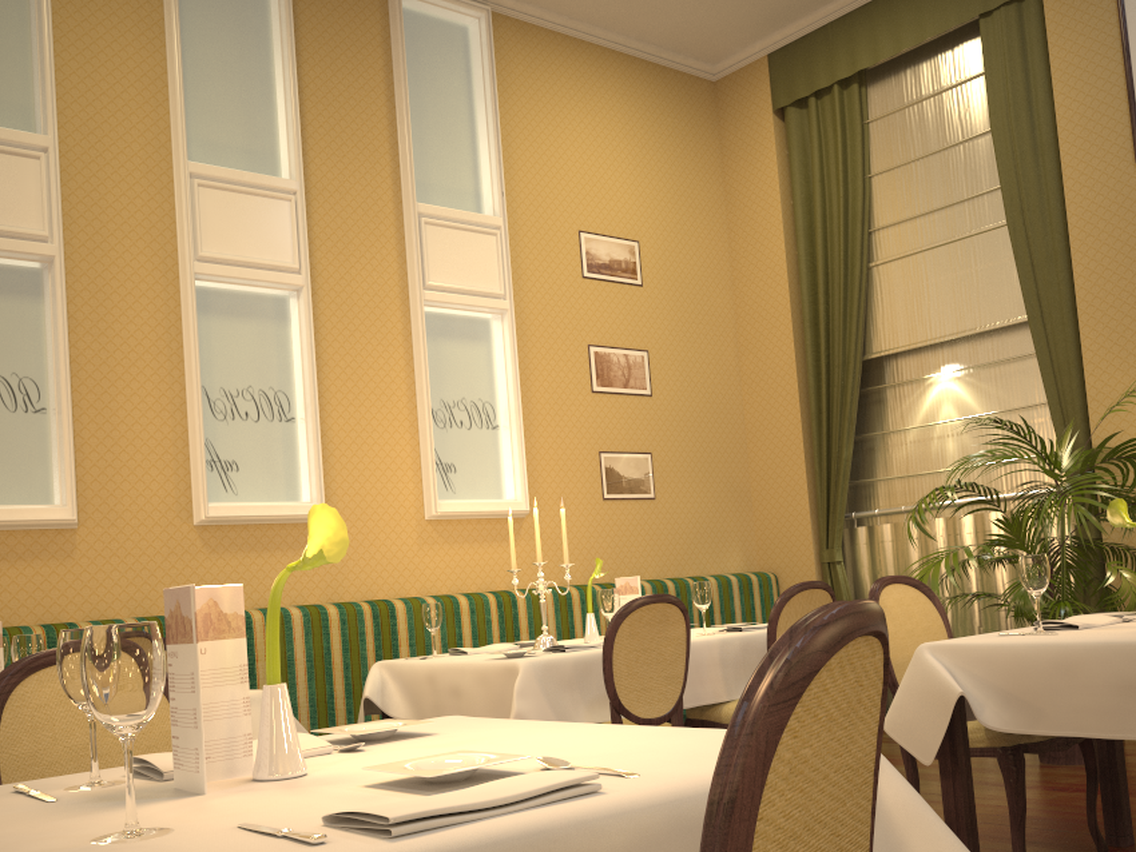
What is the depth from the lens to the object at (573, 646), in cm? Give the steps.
Edges: (544, 650), (602, 646)
True size across the line of sight ≈ 23.0 cm
Size in pixels = √((602 − 544)² + (650 − 646)²) = 58 px
Focal length ≈ 1190 px
Distance from the camera = focal length × true size ÷ size in pixels = 1190 × 23.0 ÷ 58 = 471.9 cm
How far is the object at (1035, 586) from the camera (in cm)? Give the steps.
Edges: (1029, 553), (1042, 631)
True size across the line of sight ≈ 23.2 cm
Size in pixels = √((1042 − 1029)² + (631 − 553)²) = 79 px
Distance from the camera = focal length × true size ÷ size in pixels = 1190 × 23.2 ÷ 79 = 349.5 cm
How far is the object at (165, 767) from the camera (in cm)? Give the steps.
Edges: (135, 770), (328, 742)
True size across the line of sight ≈ 30.3 cm
Size in pixels = √((328 − 135)² + (770 − 742)²) = 195 px
Distance from the camera = focal length × true size ÷ size in pixels = 1190 × 30.3 ÷ 195 = 184.9 cm
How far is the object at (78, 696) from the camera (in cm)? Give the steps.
Edges: (81, 628), (93, 790)
True size across the line of sight ≈ 23.7 cm
Size in pixels = √((93 − 81)² + (790 − 628)²) = 162 px
Distance from the camera = focal length × true size ÷ size in pixels = 1190 × 23.7 ÷ 162 = 174.1 cm
